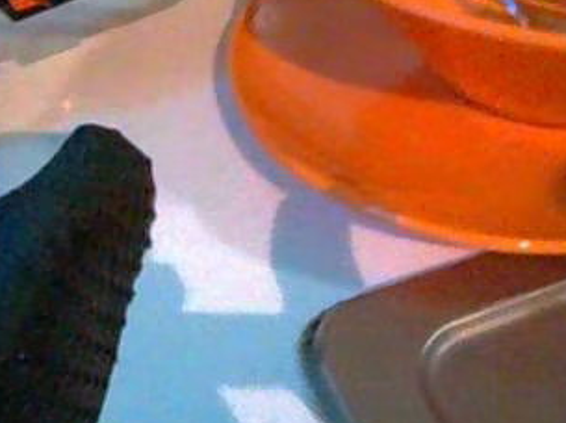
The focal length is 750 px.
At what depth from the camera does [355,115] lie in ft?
0.826

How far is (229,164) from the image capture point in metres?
0.247

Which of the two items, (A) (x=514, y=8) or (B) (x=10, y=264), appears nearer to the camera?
(B) (x=10, y=264)

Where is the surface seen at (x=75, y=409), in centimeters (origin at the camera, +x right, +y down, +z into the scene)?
(-2.1, 1.9, 7.9)

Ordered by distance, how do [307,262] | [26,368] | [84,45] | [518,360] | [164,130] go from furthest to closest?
[84,45] > [164,130] > [307,262] > [518,360] > [26,368]

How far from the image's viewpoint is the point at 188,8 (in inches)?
13.51

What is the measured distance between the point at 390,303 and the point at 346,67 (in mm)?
111

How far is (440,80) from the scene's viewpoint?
0.868 ft

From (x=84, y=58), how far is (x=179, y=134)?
0.256ft

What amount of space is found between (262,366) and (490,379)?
0.054m

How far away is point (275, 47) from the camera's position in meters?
0.282

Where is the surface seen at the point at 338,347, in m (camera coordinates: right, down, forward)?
(0.013, 0.032, 0.182)

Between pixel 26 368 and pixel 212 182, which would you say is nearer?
pixel 26 368

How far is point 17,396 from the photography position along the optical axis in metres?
0.066

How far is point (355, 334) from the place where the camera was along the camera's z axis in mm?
185

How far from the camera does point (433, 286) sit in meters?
0.198

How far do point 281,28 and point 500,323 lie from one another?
155mm

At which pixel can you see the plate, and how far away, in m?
(485, 180), 0.223 m
